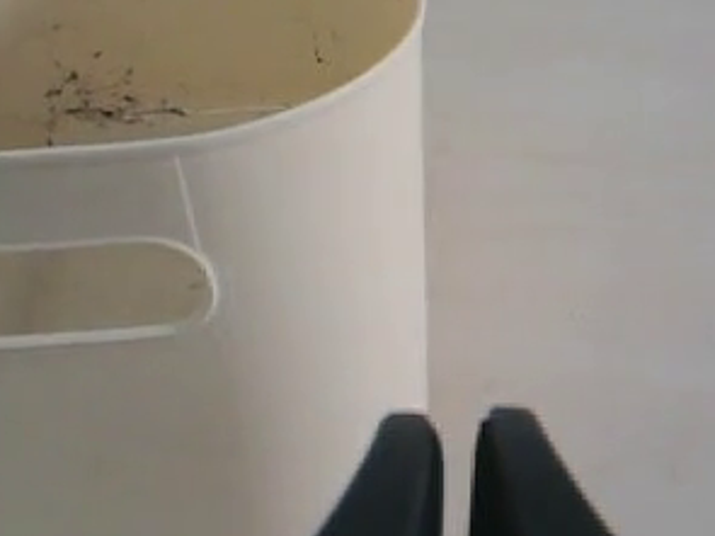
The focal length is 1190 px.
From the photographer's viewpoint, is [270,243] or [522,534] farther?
[270,243]

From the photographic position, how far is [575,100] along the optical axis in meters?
0.49

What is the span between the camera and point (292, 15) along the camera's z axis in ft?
1.55

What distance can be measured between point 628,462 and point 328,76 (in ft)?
0.71

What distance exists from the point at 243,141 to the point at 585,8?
36.9cm

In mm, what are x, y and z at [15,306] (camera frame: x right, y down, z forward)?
(-114, 12, 417)

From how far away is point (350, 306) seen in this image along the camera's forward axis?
0.27m

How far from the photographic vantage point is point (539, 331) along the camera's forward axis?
0.39 m

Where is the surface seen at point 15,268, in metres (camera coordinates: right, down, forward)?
(-0.117, -0.001, 0.429)

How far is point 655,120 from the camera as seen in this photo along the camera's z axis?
0.48 metres

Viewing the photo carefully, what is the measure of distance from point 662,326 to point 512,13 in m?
0.23

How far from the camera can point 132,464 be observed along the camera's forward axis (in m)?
0.30

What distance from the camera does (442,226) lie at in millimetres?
437

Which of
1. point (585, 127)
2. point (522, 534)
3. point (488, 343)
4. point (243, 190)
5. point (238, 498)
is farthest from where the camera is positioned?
point (585, 127)

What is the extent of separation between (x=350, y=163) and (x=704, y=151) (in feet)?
0.84

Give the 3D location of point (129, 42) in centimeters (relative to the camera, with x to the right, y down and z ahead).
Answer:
(-9.1, -9.0, 48.3)

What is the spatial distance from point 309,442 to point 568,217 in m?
0.17

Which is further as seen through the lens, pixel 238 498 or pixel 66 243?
pixel 238 498

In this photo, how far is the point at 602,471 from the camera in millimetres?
342

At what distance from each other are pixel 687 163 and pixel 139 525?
0.25 metres

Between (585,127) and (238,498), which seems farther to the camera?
(585,127)

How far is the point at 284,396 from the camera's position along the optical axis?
11.11 inches

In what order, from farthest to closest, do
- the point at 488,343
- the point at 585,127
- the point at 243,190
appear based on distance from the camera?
1. the point at 585,127
2. the point at 488,343
3. the point at 243,190
